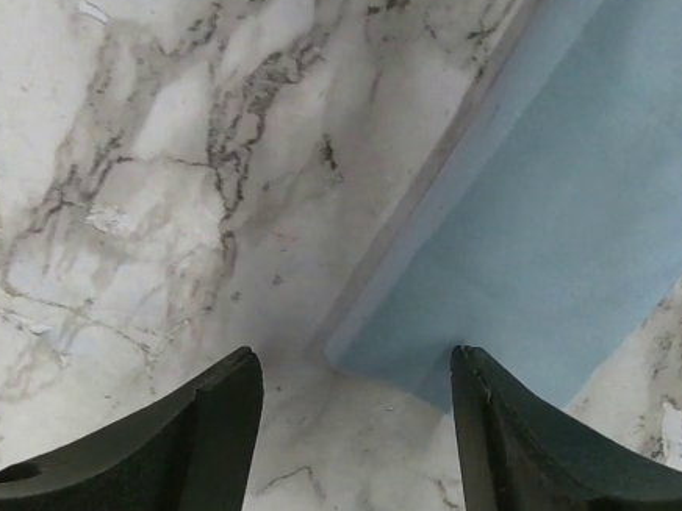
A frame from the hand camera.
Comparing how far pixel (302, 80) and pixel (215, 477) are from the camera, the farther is pixel (302, 80).
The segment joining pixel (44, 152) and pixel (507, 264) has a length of 0.109 metres.
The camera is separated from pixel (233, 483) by 0.120 metres.
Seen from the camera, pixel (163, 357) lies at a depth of 0.156 metres.
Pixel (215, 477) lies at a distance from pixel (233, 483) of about 0.014 metres.
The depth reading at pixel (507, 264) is 0.146 metres.
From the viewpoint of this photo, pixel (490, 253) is 0.145 metres away.
